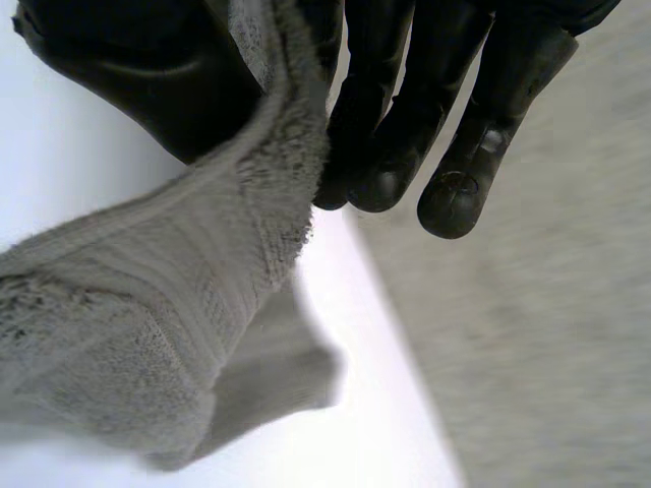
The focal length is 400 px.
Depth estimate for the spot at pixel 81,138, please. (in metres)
0.315 metres
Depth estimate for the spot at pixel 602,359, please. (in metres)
0.503 metres
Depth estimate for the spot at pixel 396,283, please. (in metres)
0.622 metres
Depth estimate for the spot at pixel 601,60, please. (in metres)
0.471 metres
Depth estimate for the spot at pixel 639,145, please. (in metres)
0.463 metres
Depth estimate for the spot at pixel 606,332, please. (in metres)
0.498 metres
